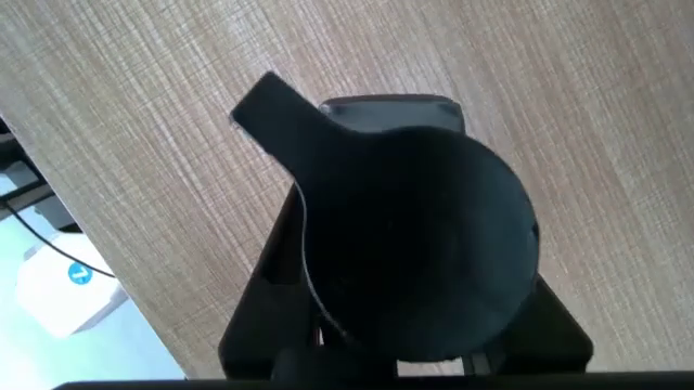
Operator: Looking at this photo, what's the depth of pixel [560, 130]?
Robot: Roughly 7.4 in
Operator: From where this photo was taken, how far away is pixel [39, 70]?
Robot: Roughly 6.8 in
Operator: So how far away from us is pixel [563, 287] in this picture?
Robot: Roughly 8.0 in
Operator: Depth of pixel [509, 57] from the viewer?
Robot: Roughly 7.2 in
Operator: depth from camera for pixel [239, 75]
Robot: Roughly 7.0 in
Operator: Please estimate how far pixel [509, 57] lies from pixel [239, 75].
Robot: Roughly 5.4 in
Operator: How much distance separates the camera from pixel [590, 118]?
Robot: Roughly 7.4 in
